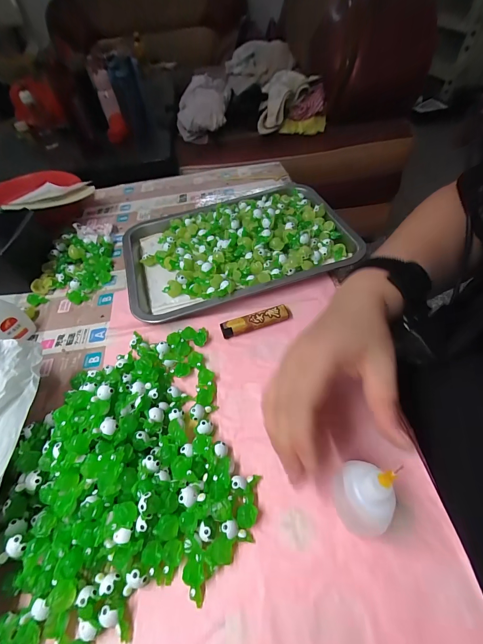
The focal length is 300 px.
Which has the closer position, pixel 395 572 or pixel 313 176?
pixel 395 572

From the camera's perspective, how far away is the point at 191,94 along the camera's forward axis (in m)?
0.878

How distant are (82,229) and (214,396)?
366mm

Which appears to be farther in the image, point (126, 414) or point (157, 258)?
point (157, 258)

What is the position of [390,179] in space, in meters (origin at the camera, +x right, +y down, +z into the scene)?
(0.583, -0.558, 1.158)

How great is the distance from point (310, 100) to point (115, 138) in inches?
27.04

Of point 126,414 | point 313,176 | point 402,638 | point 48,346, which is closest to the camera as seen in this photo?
point 402,638

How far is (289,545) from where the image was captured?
22.0 cm

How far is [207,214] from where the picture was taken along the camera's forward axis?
460mm

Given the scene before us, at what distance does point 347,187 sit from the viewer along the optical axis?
45.76 inches

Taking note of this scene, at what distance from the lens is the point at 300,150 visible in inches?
36.23

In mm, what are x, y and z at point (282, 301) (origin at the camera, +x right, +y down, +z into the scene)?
(51, -25, 368)

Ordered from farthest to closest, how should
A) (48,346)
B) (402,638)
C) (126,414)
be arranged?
(48,346) → (126,414) → (402,638)

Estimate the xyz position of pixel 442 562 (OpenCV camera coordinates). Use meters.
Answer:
(0.142, 0.169, 0.208)

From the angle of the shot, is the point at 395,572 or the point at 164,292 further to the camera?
the point at 164,292

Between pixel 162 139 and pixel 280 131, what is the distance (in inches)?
16.52

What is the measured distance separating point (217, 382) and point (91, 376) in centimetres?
13.3

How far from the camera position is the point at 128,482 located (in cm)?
23.0

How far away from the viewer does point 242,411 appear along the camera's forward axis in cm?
28.7

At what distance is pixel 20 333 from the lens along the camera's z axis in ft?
1.180

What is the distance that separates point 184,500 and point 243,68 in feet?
4.326

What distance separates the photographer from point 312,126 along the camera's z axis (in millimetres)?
921

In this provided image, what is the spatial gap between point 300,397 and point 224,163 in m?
0.963
